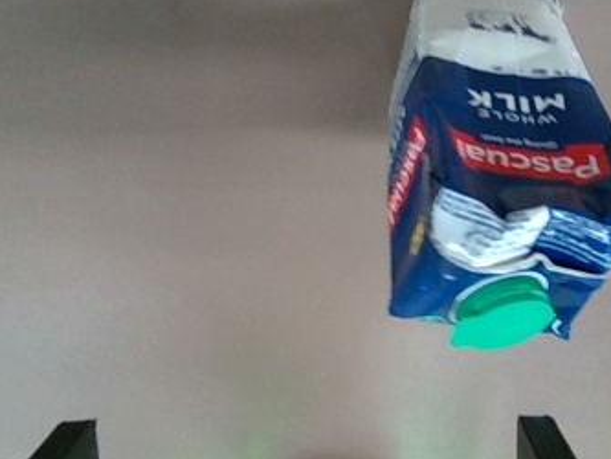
What's the depth to the carton @ <505, 169>? No need to be exact. Answer in a sentence.
From the viewpoint of this photo, the carton @ <505, 169> is 21 cm away.
Quick one: depth of the spot at pixel <116, 158>? No need to be exact. Answer in a sentence.
The spot at pixel <116, 158> appears at a camera distance of 46 cm.
Hey, which is nearer the camera, the spot at pixel <285, 408> or the spot at pixel <344, 142>? Answer in a sentence.
Between the spot at pixel <285, 408> and the spot at pixel <344, 142>, the one that comes first in depth is the spot at pixel <344, 142>.
What is the depth value of the spot at pixel <55, 450>? No need to be exact. Answer in a sentence.
The camera's distance to the spot at pixel <55, 450> comes out to 14 cm.
